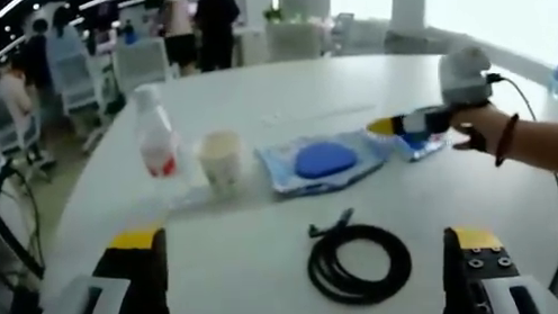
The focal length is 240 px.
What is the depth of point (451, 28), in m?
2.094
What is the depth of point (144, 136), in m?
0.241
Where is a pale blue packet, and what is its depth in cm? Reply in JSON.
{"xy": [277, 168], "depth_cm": 36.1}
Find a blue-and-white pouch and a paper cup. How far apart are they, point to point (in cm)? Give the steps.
Blue-and-white pouch: pixel (424, 147), depth ~ 41.5 cm
Paper cup: pixel (221, 159), depth ~ 28.0 cm
Difference across the image ~ 33.3 cm
Depth difference = 41.5 - 28.0 = 13.5 cm
Total distance = sqrt(difference across the image**2 + depth difference**2) = sqrt(33.3**2 + 13.5**2) = 35.9 cm
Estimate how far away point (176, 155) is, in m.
0.266
